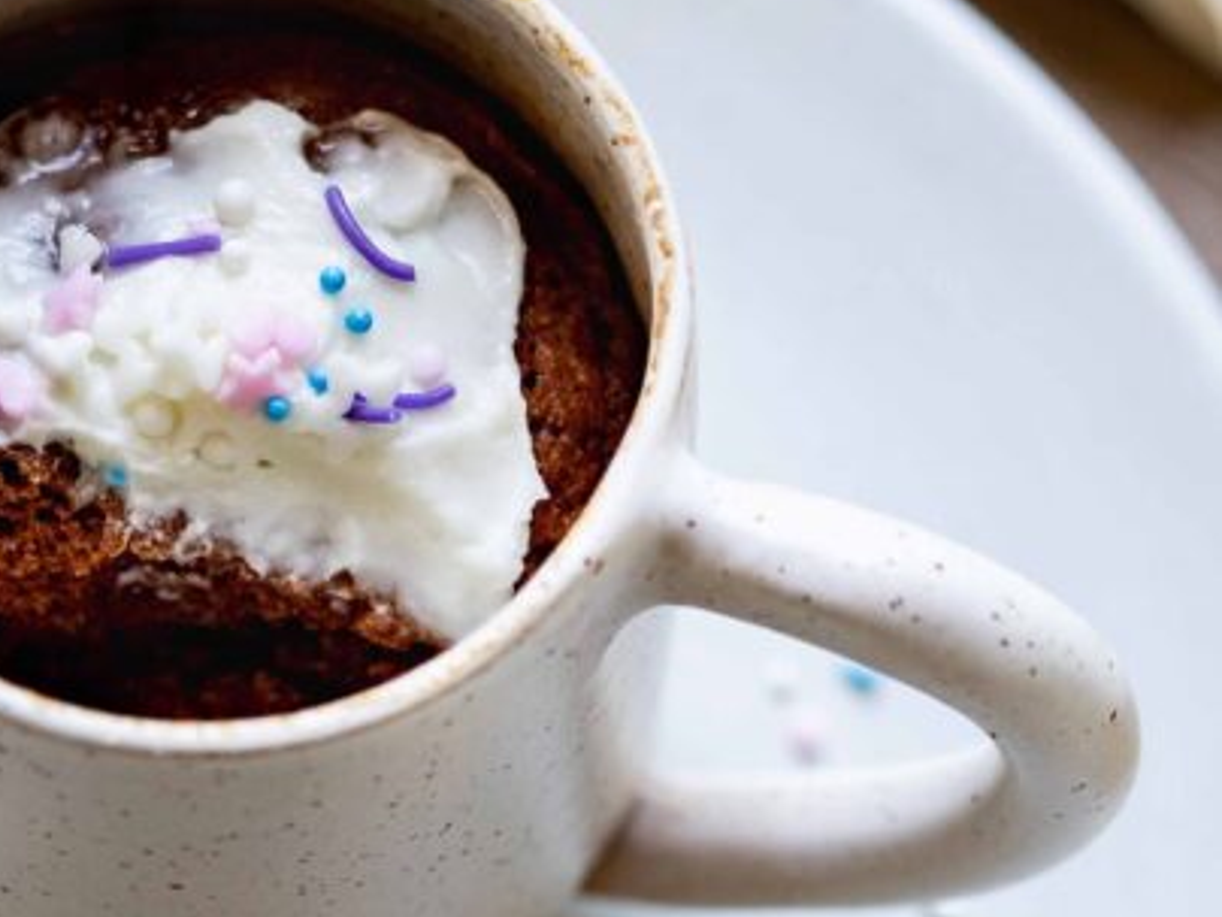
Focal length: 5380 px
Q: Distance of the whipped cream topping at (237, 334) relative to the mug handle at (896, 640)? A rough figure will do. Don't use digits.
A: Two inches
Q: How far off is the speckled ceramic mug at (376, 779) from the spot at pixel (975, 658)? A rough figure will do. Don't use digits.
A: Two inches
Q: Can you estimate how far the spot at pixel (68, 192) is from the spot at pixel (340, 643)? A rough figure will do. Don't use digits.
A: Two inches
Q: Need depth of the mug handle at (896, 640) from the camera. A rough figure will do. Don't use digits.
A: Seventeen inches
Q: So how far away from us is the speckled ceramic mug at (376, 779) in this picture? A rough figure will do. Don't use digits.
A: Seventeen inches
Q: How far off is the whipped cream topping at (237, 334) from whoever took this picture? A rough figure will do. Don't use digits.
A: Seventeen inches
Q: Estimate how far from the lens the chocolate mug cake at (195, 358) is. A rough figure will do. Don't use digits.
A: Seventeen inches
